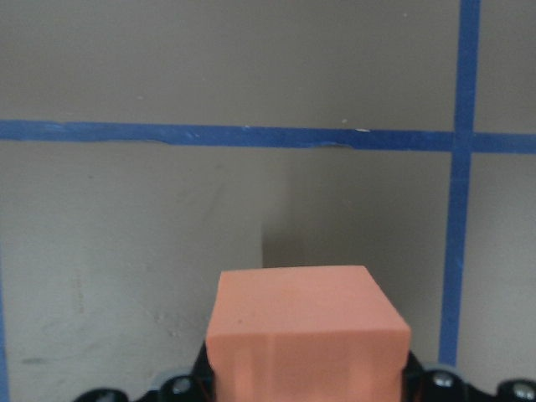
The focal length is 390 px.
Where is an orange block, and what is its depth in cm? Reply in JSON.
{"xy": [304, 334], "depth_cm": 11.5}
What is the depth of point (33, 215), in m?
0.193
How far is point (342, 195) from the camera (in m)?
0.194
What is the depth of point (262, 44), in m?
0.184
